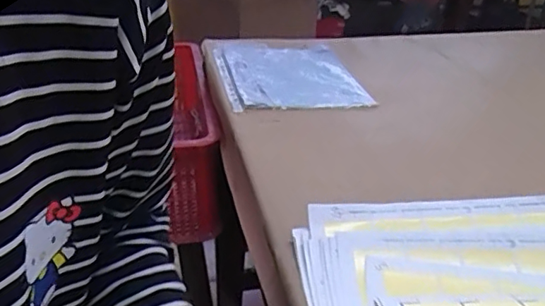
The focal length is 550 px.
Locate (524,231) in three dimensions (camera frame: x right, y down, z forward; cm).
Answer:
(23.1, 7.2, 50.9)

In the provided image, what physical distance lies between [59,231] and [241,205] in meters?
0.394

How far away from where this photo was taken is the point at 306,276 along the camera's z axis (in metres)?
0.476

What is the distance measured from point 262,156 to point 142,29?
374 millimetres

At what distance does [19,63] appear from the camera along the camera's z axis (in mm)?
254

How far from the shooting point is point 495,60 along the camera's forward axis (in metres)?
1.016

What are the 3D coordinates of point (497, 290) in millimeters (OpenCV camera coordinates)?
(185, 113, 455)

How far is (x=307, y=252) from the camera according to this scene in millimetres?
498

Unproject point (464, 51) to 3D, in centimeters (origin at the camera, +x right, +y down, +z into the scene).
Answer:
(35.9, -19.0, 103.7)

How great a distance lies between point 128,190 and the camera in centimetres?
40.0

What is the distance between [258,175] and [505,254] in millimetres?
267

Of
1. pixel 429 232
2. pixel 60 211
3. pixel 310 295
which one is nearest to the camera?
pixel 60 211

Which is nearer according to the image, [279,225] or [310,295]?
[310,295]

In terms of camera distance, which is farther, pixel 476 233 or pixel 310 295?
pixel 476 233

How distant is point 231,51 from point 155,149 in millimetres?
666

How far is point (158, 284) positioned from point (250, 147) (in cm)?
29.0

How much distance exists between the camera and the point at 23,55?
25.5 cm

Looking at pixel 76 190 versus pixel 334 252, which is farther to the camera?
pixel 334 252

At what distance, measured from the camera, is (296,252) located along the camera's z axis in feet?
1.656

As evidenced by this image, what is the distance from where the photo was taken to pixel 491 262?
0.485 m

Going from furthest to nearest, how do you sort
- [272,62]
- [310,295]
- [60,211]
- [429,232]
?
[272,62]
[429,232]
[310,295]
[60,211]

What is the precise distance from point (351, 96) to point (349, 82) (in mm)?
58

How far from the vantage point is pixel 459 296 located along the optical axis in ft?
1.466
